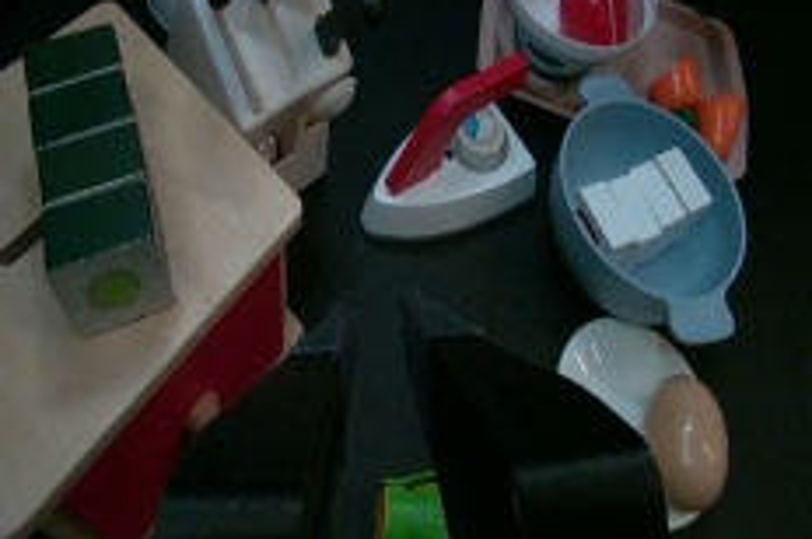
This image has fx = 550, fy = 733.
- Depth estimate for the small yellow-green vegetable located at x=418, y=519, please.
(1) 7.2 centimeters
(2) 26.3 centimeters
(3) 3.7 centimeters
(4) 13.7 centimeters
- (2) 26.3 centimeters
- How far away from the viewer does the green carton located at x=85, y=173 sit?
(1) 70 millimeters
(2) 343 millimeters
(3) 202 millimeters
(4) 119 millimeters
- (3) 202 millimeters
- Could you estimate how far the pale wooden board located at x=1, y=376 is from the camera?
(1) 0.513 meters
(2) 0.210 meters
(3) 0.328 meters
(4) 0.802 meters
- (2) 0.210 meters
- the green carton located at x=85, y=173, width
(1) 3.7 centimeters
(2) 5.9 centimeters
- (1) 3.7 centimeters
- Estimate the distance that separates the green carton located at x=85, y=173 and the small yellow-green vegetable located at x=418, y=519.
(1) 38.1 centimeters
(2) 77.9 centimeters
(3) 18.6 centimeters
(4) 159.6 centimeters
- (3) 18.6 centimeters
